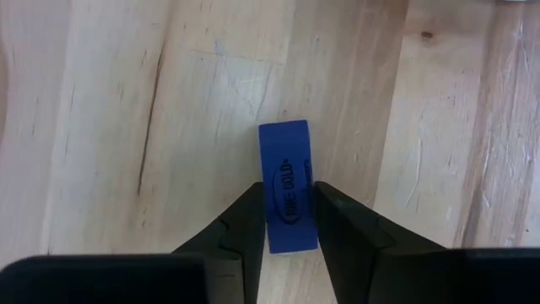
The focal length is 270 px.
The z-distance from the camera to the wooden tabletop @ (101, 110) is 4.3 in.
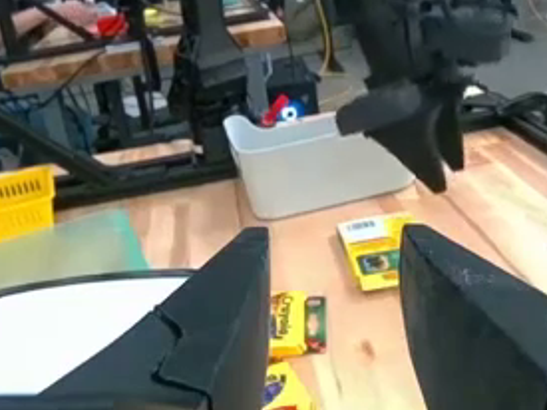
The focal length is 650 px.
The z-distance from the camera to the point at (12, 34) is 71.5 in.
